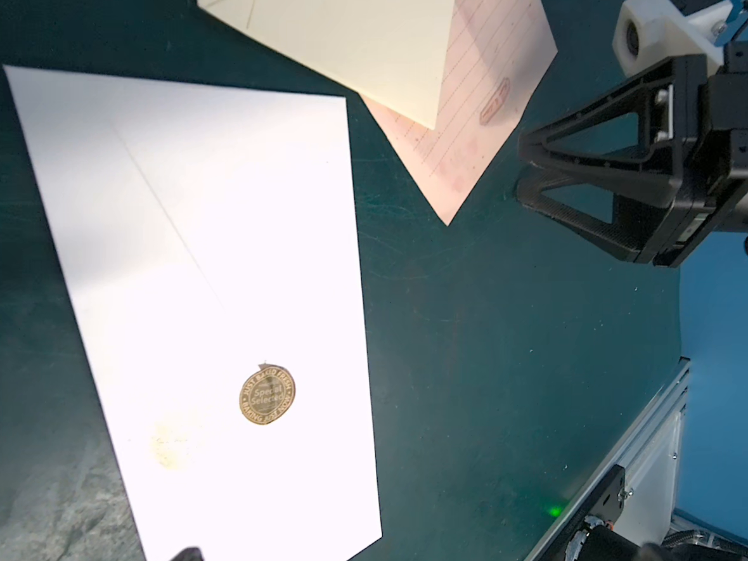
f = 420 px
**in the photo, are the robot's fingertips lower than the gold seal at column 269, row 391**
Yes.

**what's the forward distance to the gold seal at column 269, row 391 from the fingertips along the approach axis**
0.088m.

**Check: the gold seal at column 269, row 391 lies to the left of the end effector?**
Yes.

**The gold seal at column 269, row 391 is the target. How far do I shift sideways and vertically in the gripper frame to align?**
0.066m to the left; 0.025m down.

